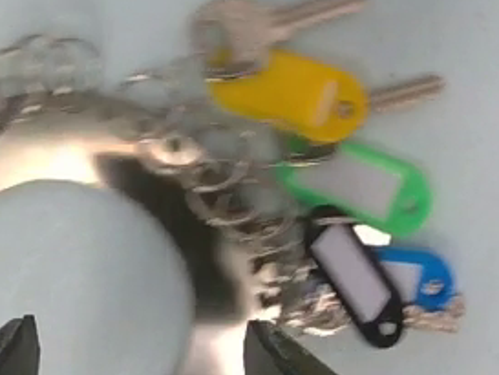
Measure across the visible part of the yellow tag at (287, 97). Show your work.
Real size ≈ 2.3 cm
Edges: (277, 127), (302, 58)
Size in the image = √((302 − 277)² + (127 − 58)²) = 73 px
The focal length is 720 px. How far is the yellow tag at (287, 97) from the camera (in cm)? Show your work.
Distance from the camera = focal length × real size ÷ size in the image = 720 × 2.3 ÷ 73 = 22.7 cm
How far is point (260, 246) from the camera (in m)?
0.234
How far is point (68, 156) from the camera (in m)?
0.236
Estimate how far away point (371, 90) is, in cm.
22.7
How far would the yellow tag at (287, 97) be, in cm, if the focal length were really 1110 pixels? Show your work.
Distance from the camera = focal length × real size ÷ size in the image = 1110 × 2.3 ÷ 73 = 35.0 cm
